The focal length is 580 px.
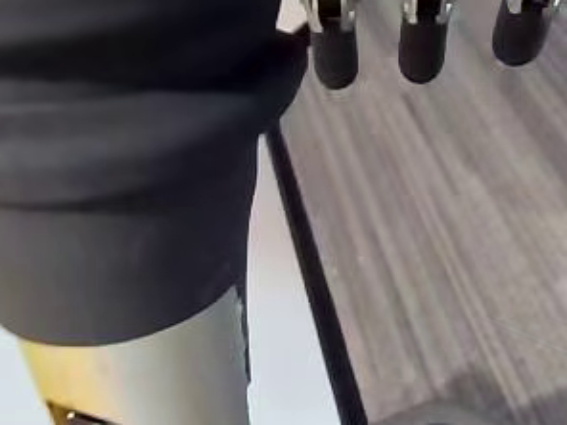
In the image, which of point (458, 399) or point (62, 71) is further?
point (458, 399)

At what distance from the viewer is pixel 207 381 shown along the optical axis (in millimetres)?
69

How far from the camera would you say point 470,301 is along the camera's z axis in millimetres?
672

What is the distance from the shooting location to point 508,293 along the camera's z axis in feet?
2.11

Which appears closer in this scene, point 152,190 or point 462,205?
point 152,190

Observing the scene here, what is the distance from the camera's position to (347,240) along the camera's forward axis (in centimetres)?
84.1

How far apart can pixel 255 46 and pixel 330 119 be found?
919 mm

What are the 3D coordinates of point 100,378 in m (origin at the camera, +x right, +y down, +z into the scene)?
(-0.019, 0.017, 0.064)

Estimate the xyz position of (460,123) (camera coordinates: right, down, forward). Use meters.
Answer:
(0.244, -0.123, 0.771)

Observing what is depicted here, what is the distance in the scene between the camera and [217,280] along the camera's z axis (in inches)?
2.52

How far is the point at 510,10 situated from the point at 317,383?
609 mm

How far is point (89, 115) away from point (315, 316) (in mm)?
749

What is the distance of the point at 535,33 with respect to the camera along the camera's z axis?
0.15 m

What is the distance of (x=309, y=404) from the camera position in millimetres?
667

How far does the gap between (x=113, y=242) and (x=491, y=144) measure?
2.405 ft

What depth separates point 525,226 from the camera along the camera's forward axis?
0.66 meters

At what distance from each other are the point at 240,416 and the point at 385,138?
808 millimetres

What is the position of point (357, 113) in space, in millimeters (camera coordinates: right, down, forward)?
(120, -160, 920)

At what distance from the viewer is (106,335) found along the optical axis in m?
0.06

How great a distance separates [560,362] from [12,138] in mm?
632
